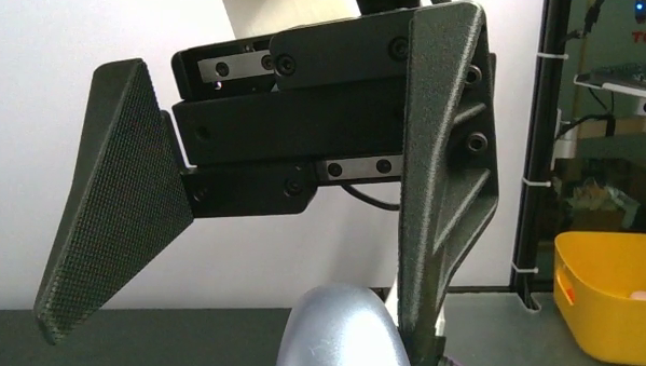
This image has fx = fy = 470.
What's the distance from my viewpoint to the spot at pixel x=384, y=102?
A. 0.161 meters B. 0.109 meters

A

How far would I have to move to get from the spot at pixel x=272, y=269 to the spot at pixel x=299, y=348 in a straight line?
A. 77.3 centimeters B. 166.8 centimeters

A

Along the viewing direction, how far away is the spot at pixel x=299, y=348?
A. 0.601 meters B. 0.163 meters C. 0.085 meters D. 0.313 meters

C

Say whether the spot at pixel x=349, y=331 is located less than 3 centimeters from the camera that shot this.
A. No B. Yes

A

